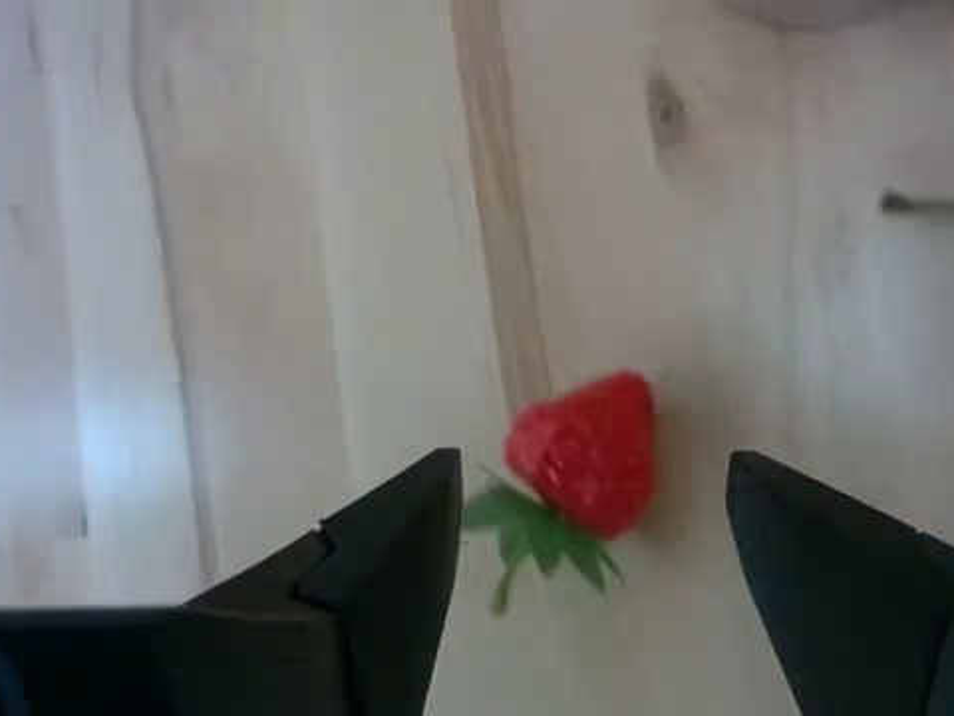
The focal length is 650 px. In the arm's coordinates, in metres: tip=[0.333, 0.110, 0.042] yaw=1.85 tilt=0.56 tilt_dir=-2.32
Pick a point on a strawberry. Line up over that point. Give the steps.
Strawberry: pixel (583, 436)
Spot straight below the gripper: (611, 473)
Offset right in the picture ≈ -0.004 m
Offset up in the picture ≈ 0.006 m
Picture right, in the arm's axes = (cos(yaw), sin(yaw)) = (cos(1.85), sin(1.85)) = (-0.276, 0.961)
Picture up, in the arm's axes = (-sin(yaw), cos(yaw)) = (-0.961, -0.276)
Move = offset right × picture right + offset up × picture up = -0.004 × (-0.276, 0.961) + 0.006 × (-0.961, -0.276) = (-0.005, -0.005) m
Goal = tip + move = (0.333, 0.110) + (-0.005, -0.005) = (0.328, 0.105) m
Distance to move = √((-0.005)² + (-0.005)²) = 0.007 m
Lined up already (within 0.02 m)? 0.007 < 0.02, so yes
